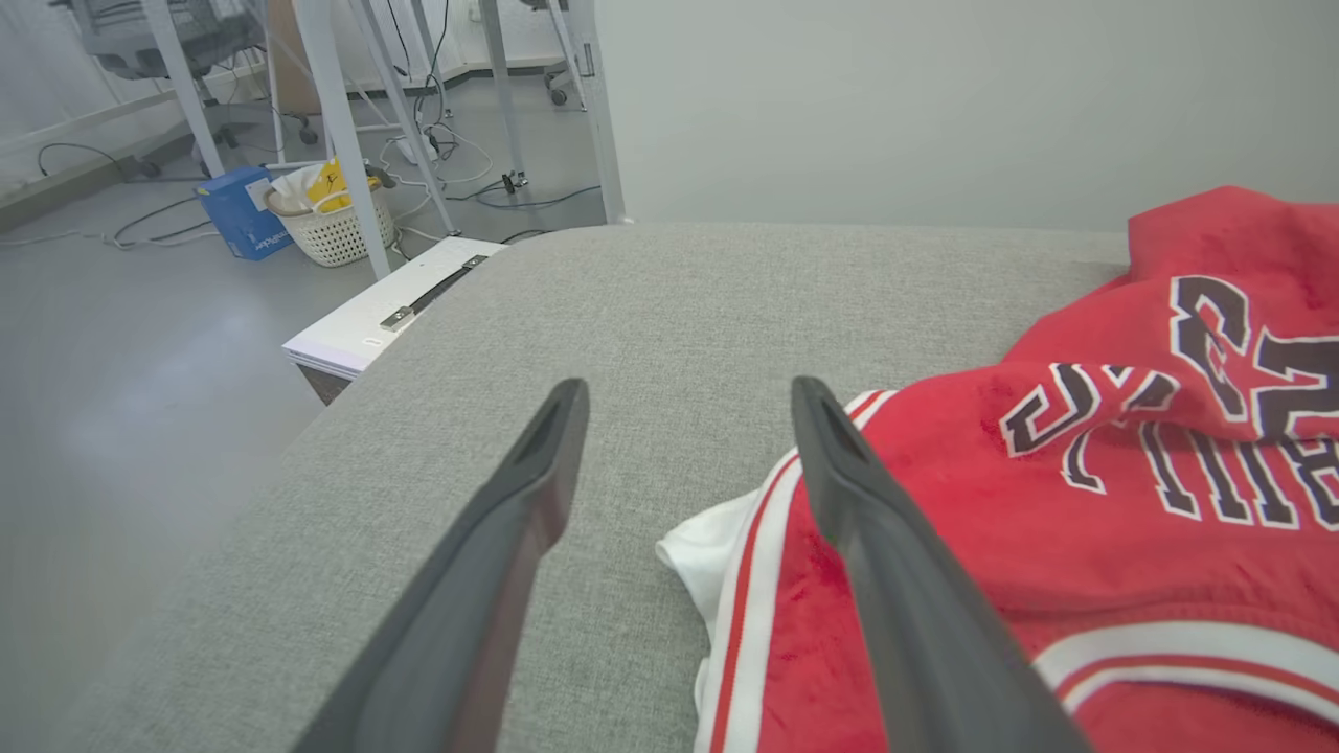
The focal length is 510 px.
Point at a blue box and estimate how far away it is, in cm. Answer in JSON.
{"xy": [248, 226], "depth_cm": 129.3}
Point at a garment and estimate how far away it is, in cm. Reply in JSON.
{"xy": [1113, 463], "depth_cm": 19.0}
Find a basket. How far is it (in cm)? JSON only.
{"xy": [327, 233], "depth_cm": 121.7}
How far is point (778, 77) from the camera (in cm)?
54.9
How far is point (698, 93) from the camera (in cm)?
58.3
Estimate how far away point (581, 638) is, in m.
0.17
